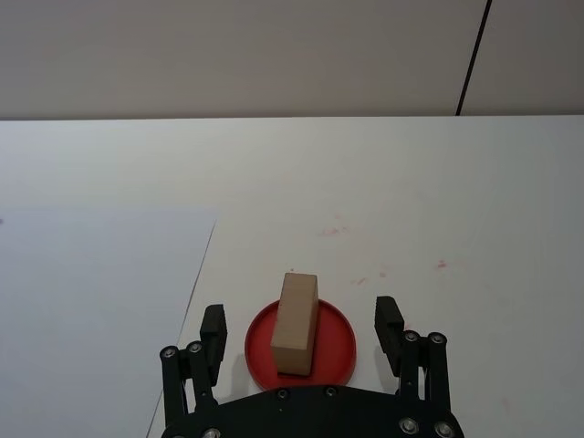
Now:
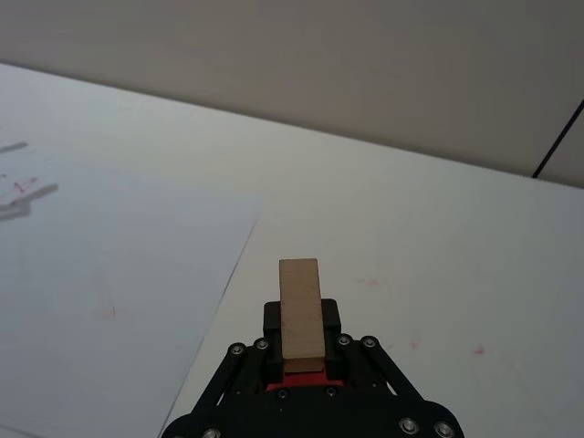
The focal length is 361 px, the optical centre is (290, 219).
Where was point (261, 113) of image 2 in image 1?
[197, 113]
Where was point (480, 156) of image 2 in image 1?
[406, 106]
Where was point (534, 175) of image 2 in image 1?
[457, 113]
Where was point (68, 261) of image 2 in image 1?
[33, 285]
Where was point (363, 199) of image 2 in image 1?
[310, 165]
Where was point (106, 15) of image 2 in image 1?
[16, 47]
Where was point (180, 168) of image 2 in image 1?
[128, 177]
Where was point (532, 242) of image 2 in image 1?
[467, 167]
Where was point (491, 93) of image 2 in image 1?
[400, 45]
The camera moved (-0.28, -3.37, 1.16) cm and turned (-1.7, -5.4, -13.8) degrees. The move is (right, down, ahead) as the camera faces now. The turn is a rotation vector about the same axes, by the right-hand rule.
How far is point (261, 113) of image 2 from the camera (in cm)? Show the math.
Match in image 1: (197, 113)
Lens distortion: small
Corrected for the turn = (197, 113) rotated by (1.7, 5.4, 13.8) degrees = (260, 88)
Disparity in y = 88 - 113 = -25 px
Pixels from centre = 88 - 219 = -131 px
Depth = (focal length * move down - pixels from centre * move ahead) / disparity = (361 * (-3.37) - (-131) * 1.16) / (-25) = (-1216.57 - (-151.96)) / (-25) = -1064.61 / (-25) = 42.6 cm
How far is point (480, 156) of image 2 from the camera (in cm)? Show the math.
Match in image 1: (406, 106)
Lens distortion: small
Corrected for the turn = (406, 106) rotated by (1.7, 5.4, 13.8) degrees = (472, 126)
Disparity in y = 126 - 156 = -30 px
Pixels from centre = 126 - 219 = -93 px
Depth = (focal length * move down - pixels from centre * move ahead) / disparity = (361 * (-3.37) - (-93) * 1.16) / (-30) = (-1216.57 - (-107.88)) / (-30) = -1108.69 / (-30) = 37.0 cm
